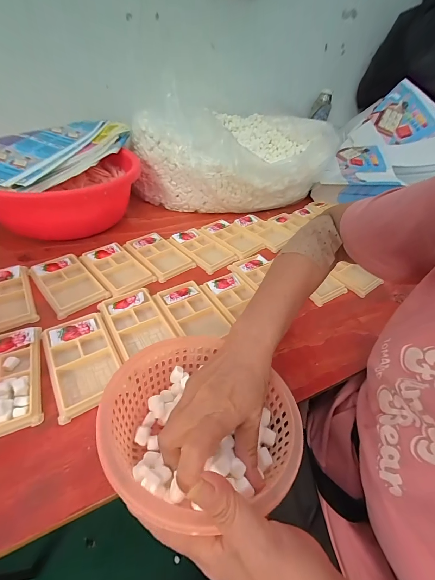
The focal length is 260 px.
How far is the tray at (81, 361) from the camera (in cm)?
33.4
